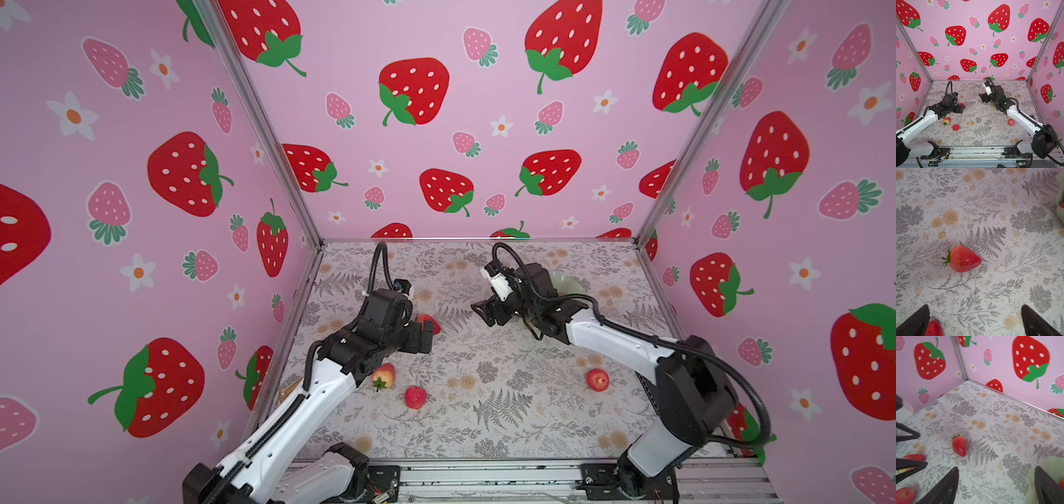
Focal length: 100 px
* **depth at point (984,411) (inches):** 21
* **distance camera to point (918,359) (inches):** 23
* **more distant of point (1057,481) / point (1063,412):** point (1063,412)
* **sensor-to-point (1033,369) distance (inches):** 15
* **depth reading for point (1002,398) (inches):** 22
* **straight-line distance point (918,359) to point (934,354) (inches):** 3
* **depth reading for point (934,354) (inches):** 24
